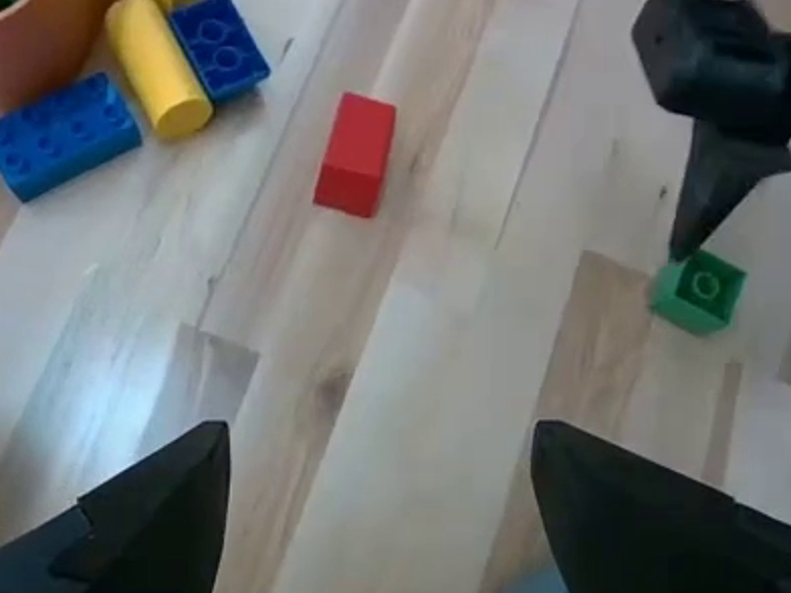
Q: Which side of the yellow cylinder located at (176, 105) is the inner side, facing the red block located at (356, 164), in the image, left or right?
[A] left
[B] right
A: B
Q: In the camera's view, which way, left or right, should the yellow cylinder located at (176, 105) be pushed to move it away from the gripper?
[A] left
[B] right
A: A
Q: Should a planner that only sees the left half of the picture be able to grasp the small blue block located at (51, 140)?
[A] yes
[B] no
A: A
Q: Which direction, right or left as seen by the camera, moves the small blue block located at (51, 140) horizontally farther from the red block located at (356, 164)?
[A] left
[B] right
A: A
